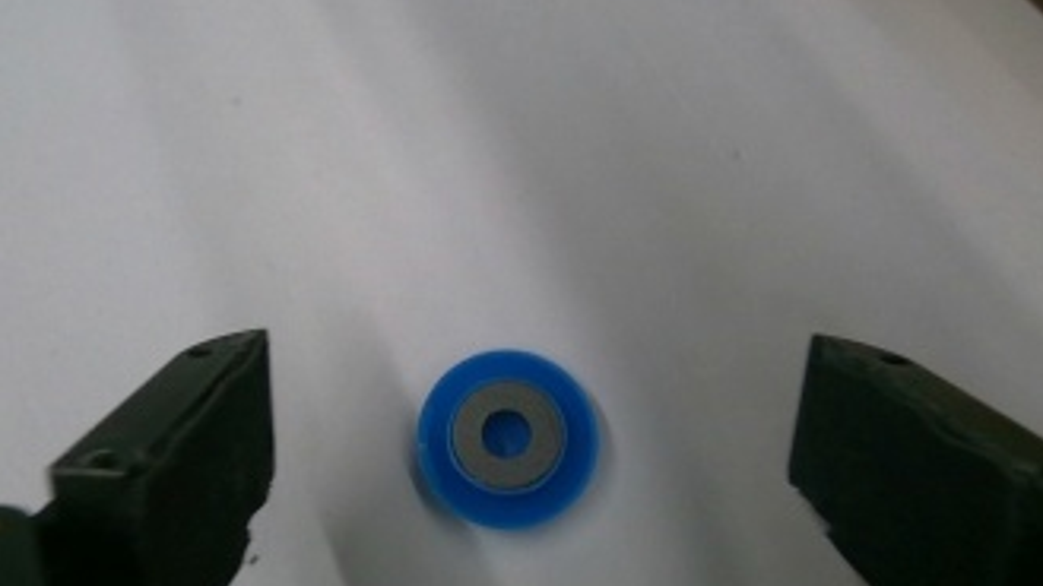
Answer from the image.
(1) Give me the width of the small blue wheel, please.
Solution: Probably around 29 mm.
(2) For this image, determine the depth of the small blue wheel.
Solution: Looks like 116 mm.
